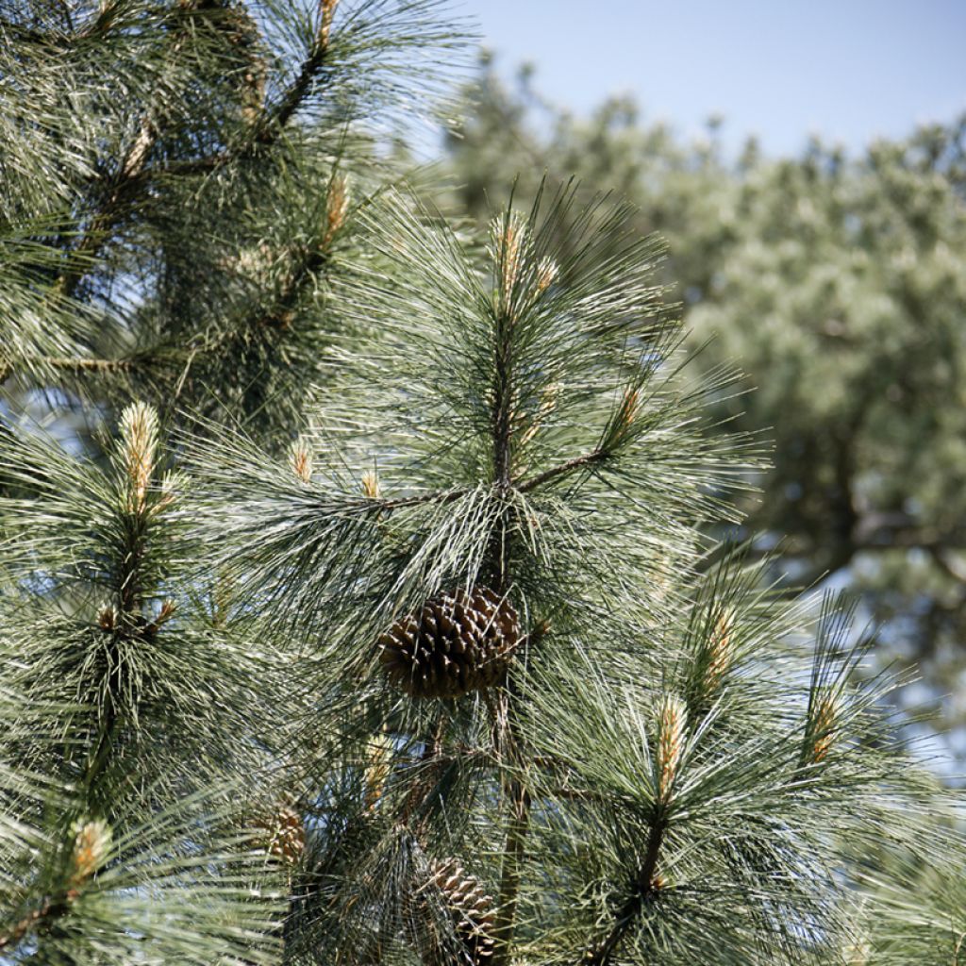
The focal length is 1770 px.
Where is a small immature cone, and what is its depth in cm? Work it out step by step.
Pixel: (139, 451)
Edges: (138, 512), (140, 403)
Apparent size = √((140 − 138)² + (512 − 403)²) = 109 px
True size ≈ 9.0 cm
Depth = focal length × true size / apparent size = 1770 × 9.0 / 109 = 146.1 cm
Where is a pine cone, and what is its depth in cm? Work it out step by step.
Pixel: (451, 644)
Edges: (386, 671), (518, 618)
Apparent size = √((518 − 386)² + (671 − 618)²) = 142 px
True size ≈ 11.2 cm
Depth = focal length × true size / apparent size = 1770 × 11.2 / 142 = 139.6 cm
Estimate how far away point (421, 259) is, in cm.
148.6
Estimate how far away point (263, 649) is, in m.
1.543
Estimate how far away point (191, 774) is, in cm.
147.6
